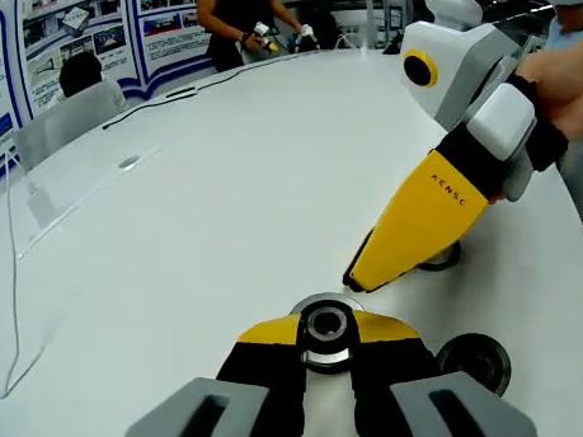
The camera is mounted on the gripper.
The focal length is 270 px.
Of the wheel at column 327, row 328 and the spot at column 530, row 235, which sits deeper in the scene?
A. the wheel at column 327, row 328
B. the spot at column 530, row 235
B.
Say the depth of the spot at column 366, row 52.
A. 421.9 cm
B. 808.9 cm
C. 114.7 cm
D. 220.0 cm
C.
How far does the camera sit from the spot at column 220, row 363?
A. 13.2 cm
B. 27.0 cm
A.
Is the spot at column 149, row 85 more in the foreground than the spot at column 391, row 123?
A. Yes
B. No
B.
The spot at column 549, row 247 further away than the spot at column 377, row 95?
A. No
B. Yes
A.
How far is the spot at column 549, row 247 from the wheel at column 327, row 328?
A. 11.1 cm
B. 18.8 cm
B.
